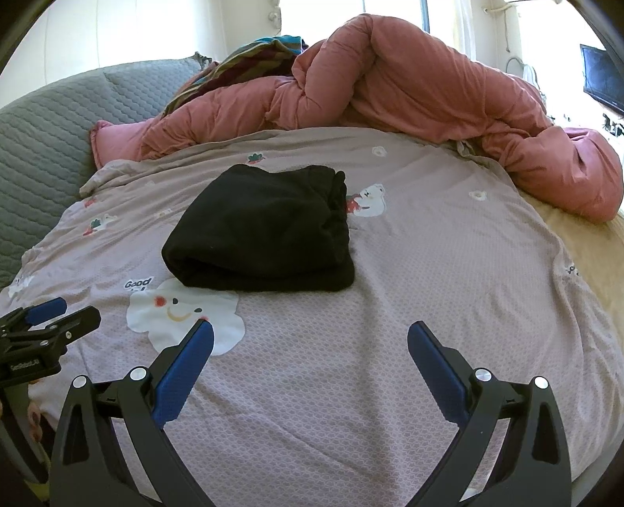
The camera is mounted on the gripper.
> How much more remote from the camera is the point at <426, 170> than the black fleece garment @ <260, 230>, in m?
approximately 0.190 meters
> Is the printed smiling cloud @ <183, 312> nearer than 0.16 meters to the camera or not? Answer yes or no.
no
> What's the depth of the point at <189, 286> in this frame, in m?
approximately 0.234 meters
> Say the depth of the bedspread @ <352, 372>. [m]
approximately 0.156 meters
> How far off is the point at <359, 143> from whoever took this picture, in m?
approximately 0.536 meters
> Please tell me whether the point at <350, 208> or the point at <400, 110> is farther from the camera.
the point at <400, 110>
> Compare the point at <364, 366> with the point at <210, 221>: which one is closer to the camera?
the point at <364, 366>
